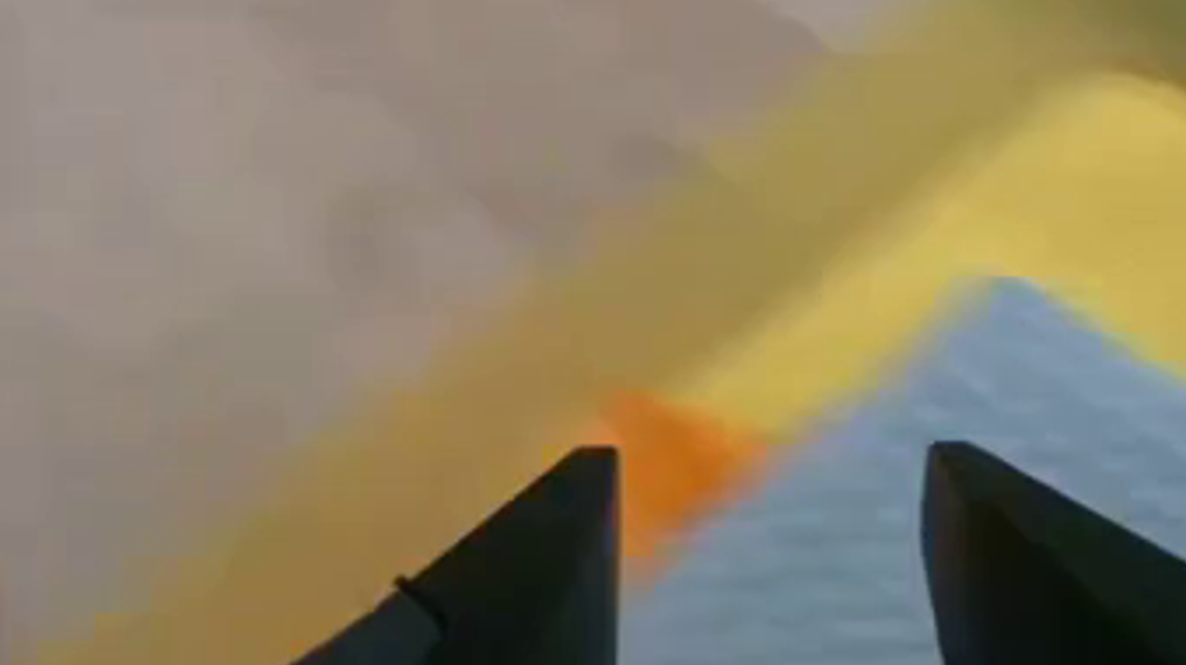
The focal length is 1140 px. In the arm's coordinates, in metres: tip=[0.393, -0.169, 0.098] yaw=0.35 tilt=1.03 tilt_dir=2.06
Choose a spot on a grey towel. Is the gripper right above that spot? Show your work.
Grey towel: pixel (848, 624)
Going straight down, the gripper lands at: (811, 632)
Error right in the picture: about 0.004 m
Error up in the picture: about 0.001 m
Picture right, in the arm's axes = (cos(yaw), sin(yaw)) = (cos(0.35), sin(0.35)) = (0.939, 0.343)
Picture up, in the arm's axes = (-sin(yaw), cos(yaw)) = (-0.343, 0.939)
Move = error right * picture right + error up * picture up = 0.004 * (0.939, 0.343) + 0.001 * (-0.343, 0.939) = (0.003, 0.002) m
Goal = tip + move = (0.393, -0.169) + (0.003, 0.002) = (0.396, -0.167) m
Length of the move = sqrt(0.003^2 + 0.002^2) = 0.004 m
Lined up (within 0.02 m)? 0.004 < 0.02, so yes
